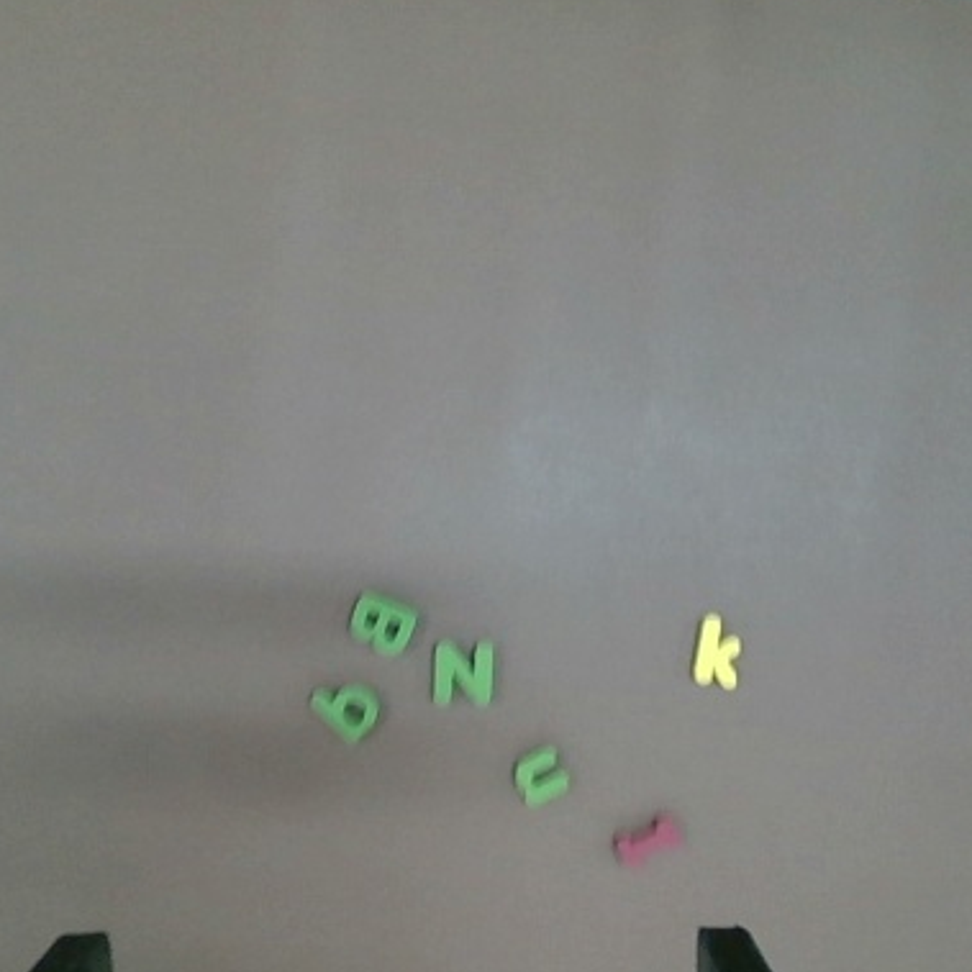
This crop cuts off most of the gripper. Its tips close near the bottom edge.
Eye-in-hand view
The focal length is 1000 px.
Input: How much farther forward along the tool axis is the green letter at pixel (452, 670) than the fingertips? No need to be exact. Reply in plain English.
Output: The forward offset of the green letter at pixel (452, 670) from the gripper's fingertips along the gripper's axis is 0.35 m.
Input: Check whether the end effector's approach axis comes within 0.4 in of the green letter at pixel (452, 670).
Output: No
